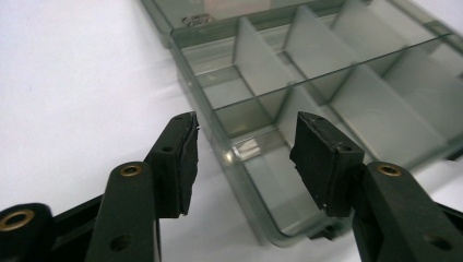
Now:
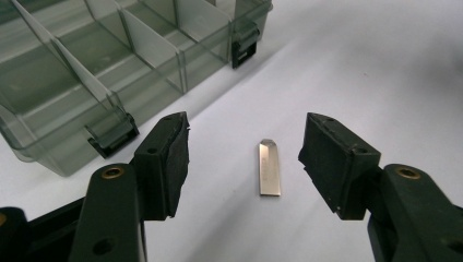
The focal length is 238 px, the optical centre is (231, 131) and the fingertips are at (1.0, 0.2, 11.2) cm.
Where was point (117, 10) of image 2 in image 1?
[351, 65]
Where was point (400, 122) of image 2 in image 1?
out of view
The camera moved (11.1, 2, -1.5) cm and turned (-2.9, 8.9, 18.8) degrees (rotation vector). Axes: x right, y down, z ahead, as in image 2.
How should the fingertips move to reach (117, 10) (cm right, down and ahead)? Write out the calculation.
Same point in image 1: (351, 65)
Lens distortion: small
With the camera's turn undone = (351, 65) rotated by (2.9, -8.9, -18.8) degrees = (282, 28)
Parallax in x = 282 - 117 = 165 px
Pixels from centre = 282 - 231 = 51 px
Depth = (focal length * move right - pixels from centre * move ahead) / parallax = (238 * 11.1 - 51 * (-1.5)) / 165 = (2641.8 - (-76.5)) / 165 = 2718.3 / 165 = 16.5 cm
Right of the camera = (x - centre x) * depth / focal length = (117 - 231) * 16.5 / 238 = -7.9 cm
Down from the camera = (y - centre y) * depth / focal length = (10 - 131) * 16.5 / 238 = -8.4 cm
Offset = (right, down, depth) - fingertips = (-7.9, -8.4, 16.5) - (1.0, 0.2, 11.2) = (-8.9, -8.6, 5.3) cm
Between the fingers? no
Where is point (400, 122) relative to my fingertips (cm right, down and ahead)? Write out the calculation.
Same point in image 1: out of view, so can't triangulate
Estimated depth ≈ 18.6 cm
Right of the camera = (x - centre x) * depth / focal length = (400 - 231) * 18.6 / 238 = 13.2 cm
Down from the camera = (y - centre y) * depth / focal length = (122 - 131) * 18.6 / 238 = -0.7 cm
Offset = (right, down, depth) - fingertips = (13.2, -0.7, 18.6) - (1.0, 0.2, 11.2) = (12.2, -0.9, 7.4) cm
Between the fingers? no
